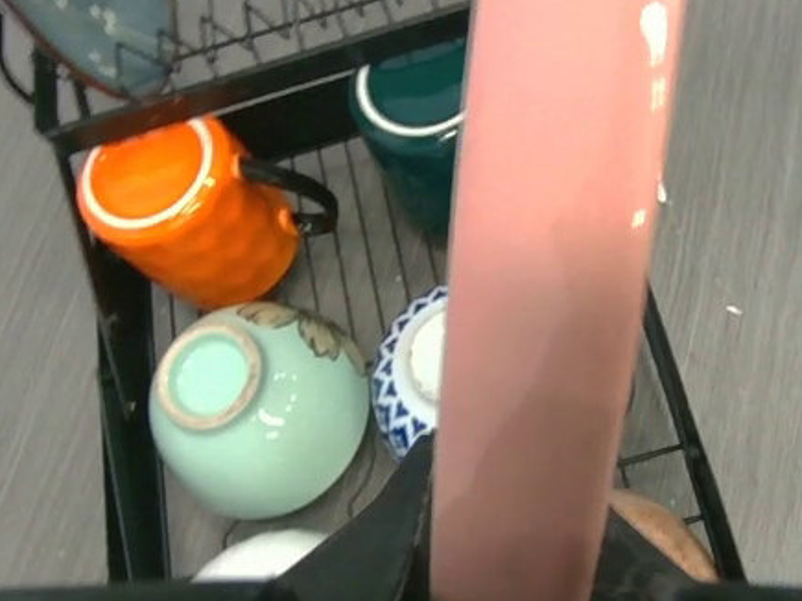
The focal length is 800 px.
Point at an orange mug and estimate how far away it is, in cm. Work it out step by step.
Position in the image: (183, 203)
Endpoints: (156, 282), (240, 144)
Span in pixels = sqrt((240 - 156)**2 + (282 - 144)**2) = 162 px
True span ~ 8.4 cm
Distance from the camera = focal length * true span / span in pixels = 800 * 8.4 / 162 = 41.5 cm
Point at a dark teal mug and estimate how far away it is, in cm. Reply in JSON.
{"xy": [406, 89], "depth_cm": 38.1}
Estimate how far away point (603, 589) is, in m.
0.08
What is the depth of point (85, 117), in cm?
38.5
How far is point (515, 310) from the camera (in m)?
0.07
